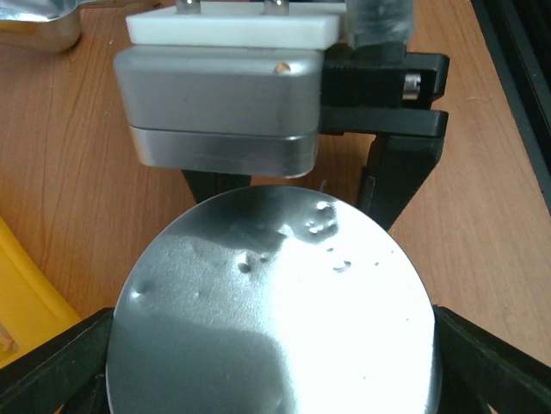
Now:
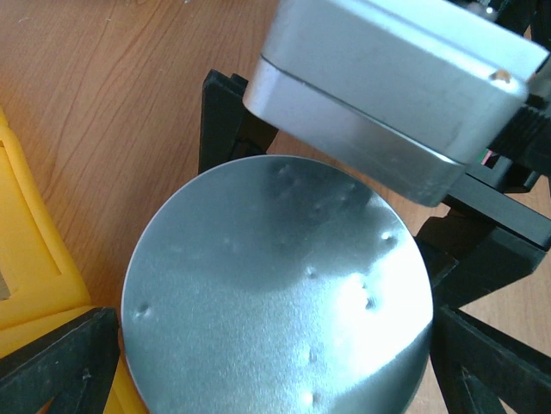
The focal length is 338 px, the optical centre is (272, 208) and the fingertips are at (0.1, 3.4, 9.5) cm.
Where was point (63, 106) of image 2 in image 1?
[37, 176]
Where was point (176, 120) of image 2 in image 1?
[130, 153]
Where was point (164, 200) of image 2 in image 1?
[138, 228]
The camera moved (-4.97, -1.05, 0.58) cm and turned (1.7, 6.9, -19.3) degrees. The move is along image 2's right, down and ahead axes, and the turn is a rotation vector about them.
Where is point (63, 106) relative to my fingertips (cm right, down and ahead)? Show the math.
Match in image 1: (37, 176)
Lens distortion: small
Without the rotation = (37, 176) rotated by (-1.7, -6.9, 19.3) degrees = (-1, 94)
Disparity in x = -1 - 63 = -64 px
Pixels from centre = -1 - 272 = -273 px
Depth = (focal length · move right - pixels from centre · move ahead) / disparity = (338 · (-4.97) - (-273) · 0.58) / (-64) = (-1679.86 - (-158.34)) / (-64) = -1521.52 / (-64) = 23.8 cm
Right of the camera ≈ -14.9 cm
Down from the camera ≈ -7.3 cm
Offset = (right, down, depth) - fingertips = (-14.9, -7.3, 23.8) - (0.1, 3.4, 9.5) = (-15.0, -10.7, 14.3) cm
Between the fingers? no
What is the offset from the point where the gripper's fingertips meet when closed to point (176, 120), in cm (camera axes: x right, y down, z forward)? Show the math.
Match in image 1: (130, 153)
Lens distortion: small
Without the rotation = (130, 153) rotated by (-1.7, -6.9, 19.3) degrees = (108, 107)
Disparity in x = 108 - 176 = -68 px
Pixels from centre = 108 - 272 = -164 px
Depth = (focal length · move right - pixels from centre · move ahead) / disparity = (338 · (-4.97) - (-164) · 0.58) / (-68) = (-1679.86 - (-95.12)) / (-68) = -1584.74 / (-68) = 23.3 cm
Right of the camera = (x - centre x) · depth / focal length = (176 - 272) · 23.3 / 338 = -6.6 cm
Down from the camera = (y - centre y) · depth / focal length = (120 - 208) · 23.3 / 338 = -6.1 cm
Offset = (right, down, depth) - fingertips = (-6.6, -6.1, 23.3) - (0.1, 3.4, 9.5) = (-6.7, -9.5, 13.8) cm
Between the fingers? no
